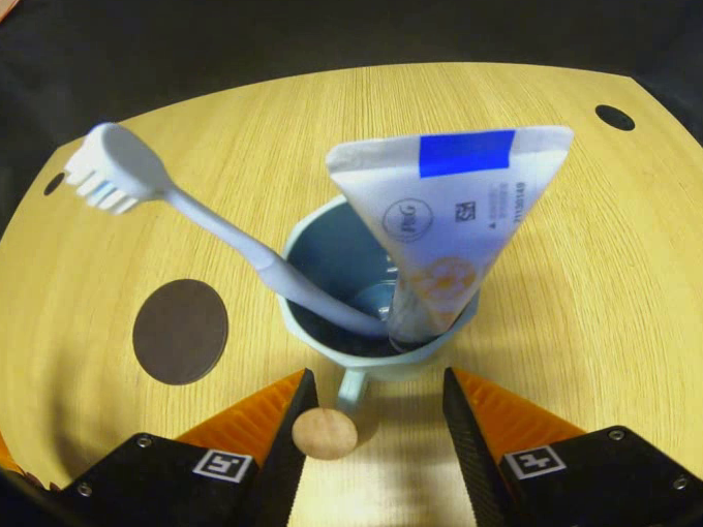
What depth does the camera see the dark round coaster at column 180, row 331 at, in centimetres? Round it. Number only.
22
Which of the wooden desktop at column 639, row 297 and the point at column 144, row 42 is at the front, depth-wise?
wooden desktop at column 639, row 297
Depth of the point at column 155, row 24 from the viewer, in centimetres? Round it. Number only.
23
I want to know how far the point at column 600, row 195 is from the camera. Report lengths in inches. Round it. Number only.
9
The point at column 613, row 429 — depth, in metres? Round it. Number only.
0.06
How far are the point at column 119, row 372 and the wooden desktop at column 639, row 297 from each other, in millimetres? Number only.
420
